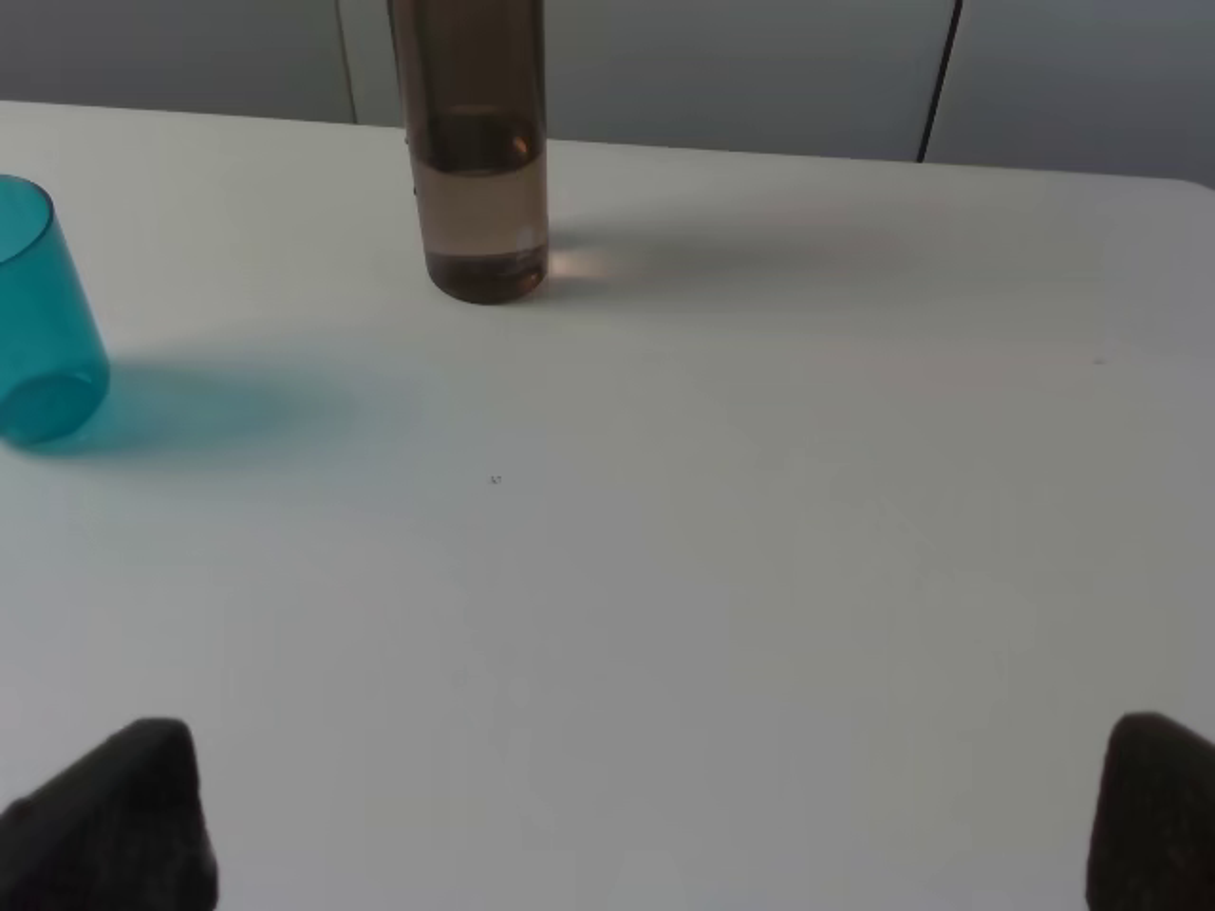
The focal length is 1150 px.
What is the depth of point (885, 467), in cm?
50.2
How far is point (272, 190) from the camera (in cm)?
62.6
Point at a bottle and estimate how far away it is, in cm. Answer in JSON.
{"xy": [469, 55], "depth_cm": 49.0}
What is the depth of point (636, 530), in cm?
47.0
